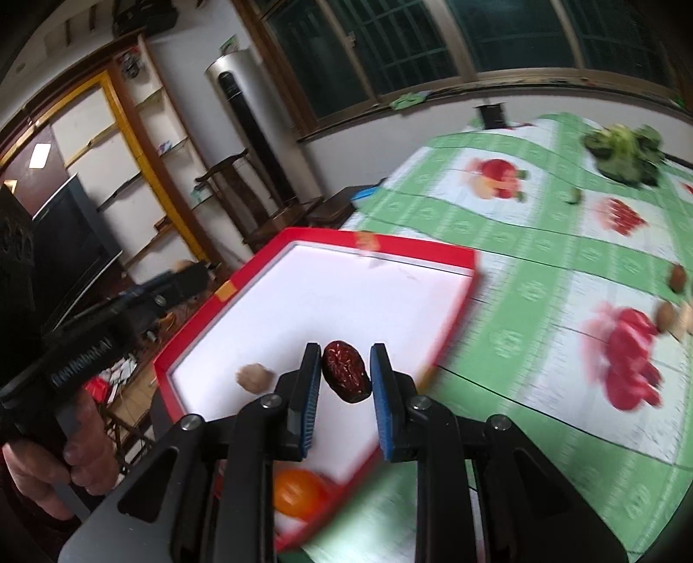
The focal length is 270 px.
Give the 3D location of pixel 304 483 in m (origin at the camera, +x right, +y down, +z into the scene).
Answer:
(-0.021, 0.107, 0.114)

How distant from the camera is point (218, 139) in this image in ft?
5.161

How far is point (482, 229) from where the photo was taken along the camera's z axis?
0.268 metres

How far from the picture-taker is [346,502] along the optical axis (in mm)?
121

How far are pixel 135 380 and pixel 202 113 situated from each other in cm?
188.3

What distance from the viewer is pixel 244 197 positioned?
60.32 inches

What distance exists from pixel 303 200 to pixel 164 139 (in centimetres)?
118.6

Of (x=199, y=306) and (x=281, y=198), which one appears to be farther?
(x=281, y=198)

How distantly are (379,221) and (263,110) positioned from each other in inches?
66.00

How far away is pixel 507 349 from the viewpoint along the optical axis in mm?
156

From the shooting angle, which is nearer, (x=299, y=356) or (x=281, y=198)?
(x=299, y=356)

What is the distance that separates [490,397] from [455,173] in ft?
0.983

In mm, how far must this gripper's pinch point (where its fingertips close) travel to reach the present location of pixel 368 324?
95

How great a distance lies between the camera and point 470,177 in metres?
0.309

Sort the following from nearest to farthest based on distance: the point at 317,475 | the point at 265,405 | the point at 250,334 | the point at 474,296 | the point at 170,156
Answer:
the point at 265,405
the point at 317,475
the point at 474,296
the point at 250,334
the point at 170,156

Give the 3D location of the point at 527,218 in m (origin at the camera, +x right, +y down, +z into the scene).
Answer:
(0.213, -0.078, 0.249)

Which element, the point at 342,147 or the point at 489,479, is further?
the point at 342,147

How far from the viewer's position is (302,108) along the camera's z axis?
1.689m

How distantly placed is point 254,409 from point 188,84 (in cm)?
226.0

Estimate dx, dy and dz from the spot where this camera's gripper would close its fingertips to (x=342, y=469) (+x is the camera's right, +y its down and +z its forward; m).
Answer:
(-0.002, 0.077, 0.008)

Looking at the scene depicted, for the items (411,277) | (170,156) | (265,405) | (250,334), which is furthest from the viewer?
(170,156)

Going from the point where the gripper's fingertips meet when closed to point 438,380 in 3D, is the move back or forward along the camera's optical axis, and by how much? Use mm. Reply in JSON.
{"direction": "forward", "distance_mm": 35}

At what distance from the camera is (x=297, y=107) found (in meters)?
1.671

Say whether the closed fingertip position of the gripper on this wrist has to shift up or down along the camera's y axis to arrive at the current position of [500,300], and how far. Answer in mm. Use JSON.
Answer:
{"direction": "up", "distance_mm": 24}

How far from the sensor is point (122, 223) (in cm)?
134.3

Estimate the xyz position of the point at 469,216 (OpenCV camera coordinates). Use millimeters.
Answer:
(149, -81, 284)

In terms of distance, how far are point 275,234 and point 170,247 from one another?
888 mm
